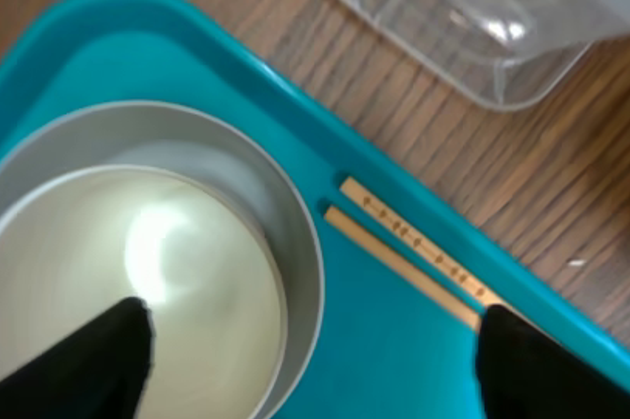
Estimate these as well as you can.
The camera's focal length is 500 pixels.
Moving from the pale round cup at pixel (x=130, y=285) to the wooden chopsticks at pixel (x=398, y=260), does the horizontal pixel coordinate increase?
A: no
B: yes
B: yes

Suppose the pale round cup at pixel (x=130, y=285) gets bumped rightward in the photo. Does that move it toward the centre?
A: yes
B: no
A: yes

